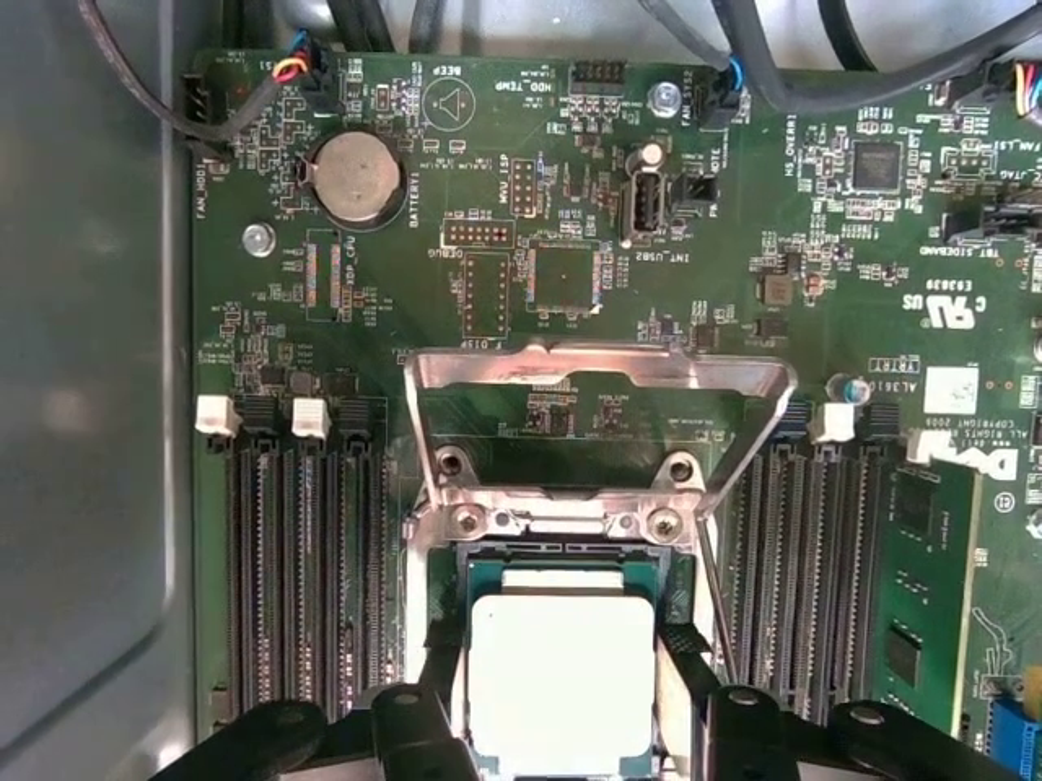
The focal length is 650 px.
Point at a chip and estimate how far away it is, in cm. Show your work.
Location: (876, 158)
Edge pixels: (876, 142), (876, 191)
Apparent size = 191 - 142 = 49 px
True size ≈ 1.2 cm
Depth = focal length × true size / apparent size = 650 × 1.2 / 49 = 15.9 cm
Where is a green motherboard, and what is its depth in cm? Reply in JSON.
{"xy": [562, 207], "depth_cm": 15.5}
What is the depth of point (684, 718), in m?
0.119
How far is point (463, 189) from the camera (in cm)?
15.5
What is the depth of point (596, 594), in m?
0.146
